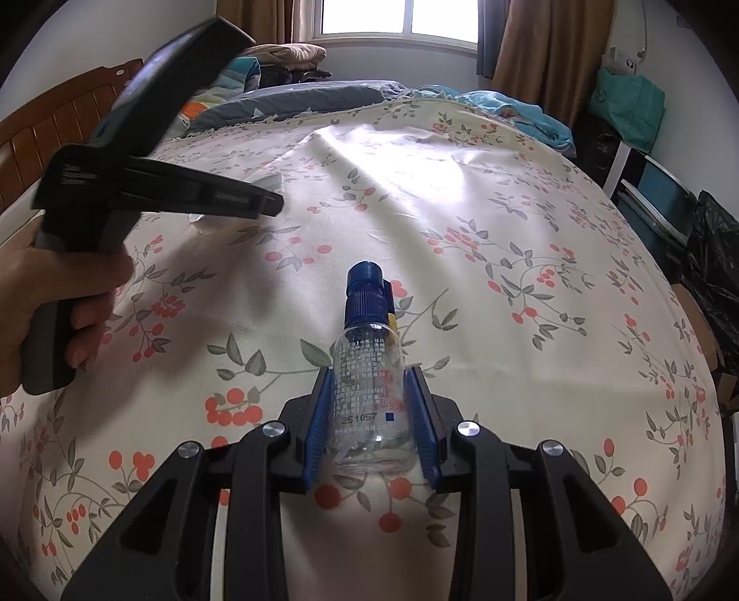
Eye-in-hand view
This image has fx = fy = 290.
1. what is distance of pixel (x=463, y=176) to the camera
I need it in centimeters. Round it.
Close to 31 cm.
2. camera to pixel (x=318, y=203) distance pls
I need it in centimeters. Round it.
About 24 cm.
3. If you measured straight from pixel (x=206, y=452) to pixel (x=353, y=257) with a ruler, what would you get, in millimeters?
Roughly 147 mm.
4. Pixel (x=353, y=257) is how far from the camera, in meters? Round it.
I'd estimate 0.19 m.
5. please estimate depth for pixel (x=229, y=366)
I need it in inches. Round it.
It's roughly 5 in from the lens.
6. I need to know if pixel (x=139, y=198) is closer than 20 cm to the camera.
Yep
